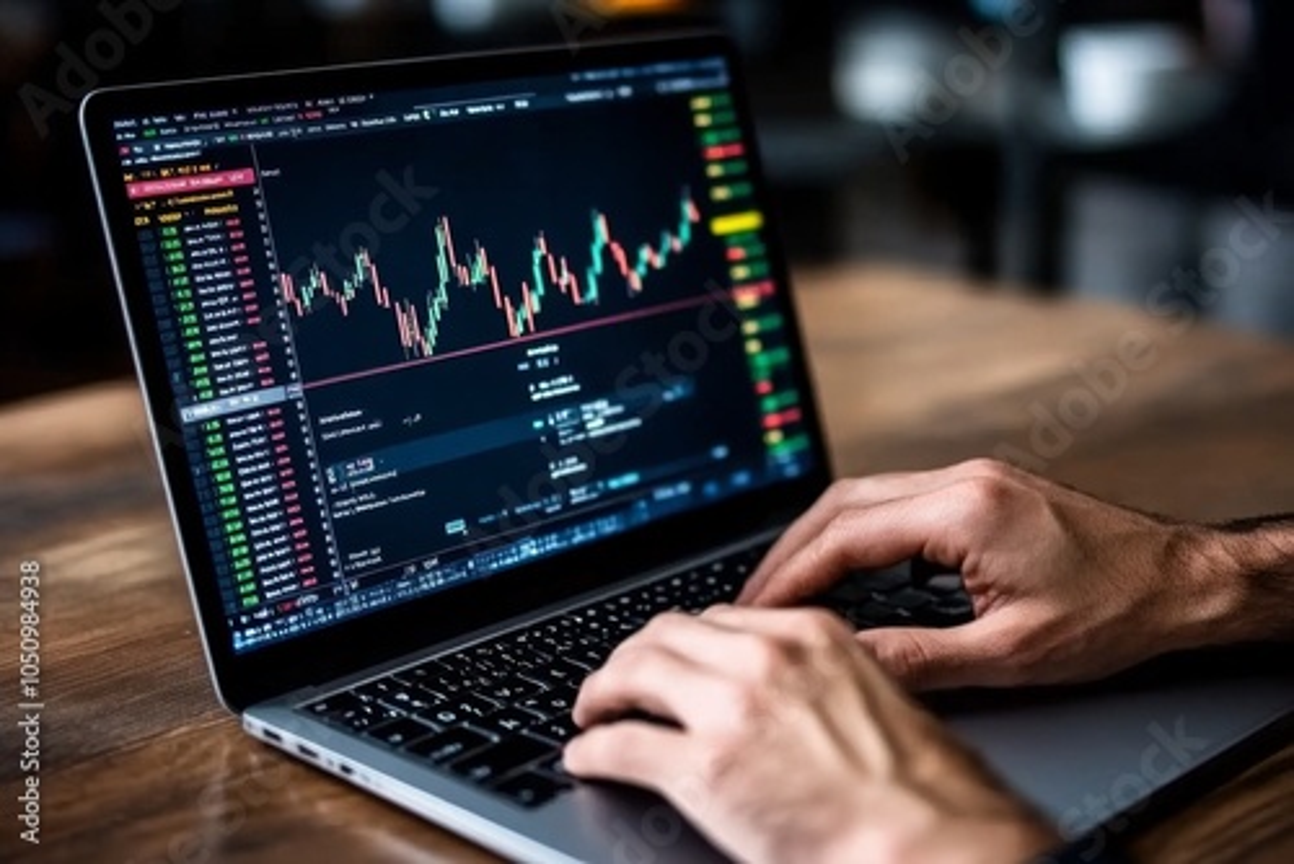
Prompt: From this vantage point, how far off is the laptop screen? No need to be exact. Write numbers in words.
Response: Thirty-nine inches.

Prompt: Estimate depth: the laptop keyboard. No need to be exact. Write numbers in words.
Response: Thirty-seven inches.

